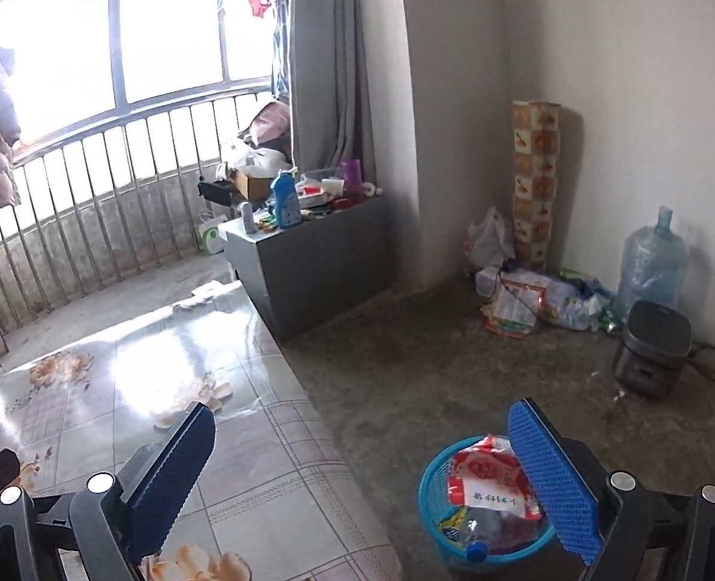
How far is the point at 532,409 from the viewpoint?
0.094 meters

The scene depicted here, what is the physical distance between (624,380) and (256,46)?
2.760 meters

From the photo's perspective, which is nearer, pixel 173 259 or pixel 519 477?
pixel 519 477

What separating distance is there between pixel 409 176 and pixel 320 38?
2.255 ft

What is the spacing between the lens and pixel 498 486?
521 millimetres

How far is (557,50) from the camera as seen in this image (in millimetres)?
1084

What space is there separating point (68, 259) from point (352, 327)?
6.197ft

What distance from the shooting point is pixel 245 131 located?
1645 millimetres

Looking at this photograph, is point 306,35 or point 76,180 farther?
point 76,180

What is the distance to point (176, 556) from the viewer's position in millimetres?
214

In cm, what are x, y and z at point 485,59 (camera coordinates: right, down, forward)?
(53.4, -98.3, 124.7)

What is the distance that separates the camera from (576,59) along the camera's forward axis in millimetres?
1035

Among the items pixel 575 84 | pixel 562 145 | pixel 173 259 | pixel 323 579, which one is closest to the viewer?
pixel 323 579

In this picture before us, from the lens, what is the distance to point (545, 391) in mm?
920

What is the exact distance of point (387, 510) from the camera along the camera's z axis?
2.227ft

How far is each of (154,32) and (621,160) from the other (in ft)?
8.757

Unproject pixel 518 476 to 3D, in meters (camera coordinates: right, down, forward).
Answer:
(0.297, 0.341, 0.561)

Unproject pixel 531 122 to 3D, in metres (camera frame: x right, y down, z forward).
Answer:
(0.638, -0.631, 1.135)

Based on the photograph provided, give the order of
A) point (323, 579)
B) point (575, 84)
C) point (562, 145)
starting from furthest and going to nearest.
point (562, 145) → point (575, 84) → point (323, 579)

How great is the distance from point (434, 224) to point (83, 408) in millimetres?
1306

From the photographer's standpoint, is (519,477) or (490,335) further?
(490,335)

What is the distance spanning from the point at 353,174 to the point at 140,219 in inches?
59.72

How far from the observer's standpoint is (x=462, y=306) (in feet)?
4.476
